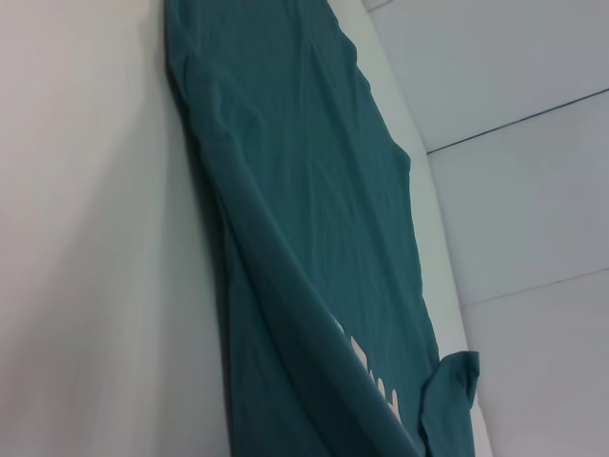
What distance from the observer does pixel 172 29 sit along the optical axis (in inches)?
11.47

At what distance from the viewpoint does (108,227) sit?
8.09 inches

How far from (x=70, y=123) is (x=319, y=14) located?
474 millimetres

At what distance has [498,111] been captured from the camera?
1.167 metres

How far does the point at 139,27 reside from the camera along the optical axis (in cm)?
26.7

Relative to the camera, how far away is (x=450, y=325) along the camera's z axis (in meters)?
0.884

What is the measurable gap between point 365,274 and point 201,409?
29.5 cm

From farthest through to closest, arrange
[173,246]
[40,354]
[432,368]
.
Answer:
[432,368], [173,246], [40,354]

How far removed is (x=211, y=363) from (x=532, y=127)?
42.53 inches

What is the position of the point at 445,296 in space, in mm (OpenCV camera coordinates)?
(234, 101, 927)

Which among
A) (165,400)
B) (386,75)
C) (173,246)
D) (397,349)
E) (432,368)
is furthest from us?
(386,75)

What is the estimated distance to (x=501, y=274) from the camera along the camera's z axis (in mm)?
1049

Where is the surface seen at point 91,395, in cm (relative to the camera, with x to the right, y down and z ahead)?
(-6.3, 4.9, 17.7)

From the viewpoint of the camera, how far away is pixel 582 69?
3.551 feet

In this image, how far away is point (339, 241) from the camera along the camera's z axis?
1.509ft

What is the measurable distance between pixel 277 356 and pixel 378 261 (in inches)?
12.16

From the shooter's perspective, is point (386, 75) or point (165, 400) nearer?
point (165, 400)

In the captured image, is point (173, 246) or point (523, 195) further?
point (523, 195)

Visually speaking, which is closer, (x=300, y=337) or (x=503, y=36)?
(x=300, y=337)

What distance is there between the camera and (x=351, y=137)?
586mm

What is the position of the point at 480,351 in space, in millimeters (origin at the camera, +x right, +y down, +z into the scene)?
(310, 203, 997)

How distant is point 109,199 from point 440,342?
2.026 ft

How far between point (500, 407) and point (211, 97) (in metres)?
0.810
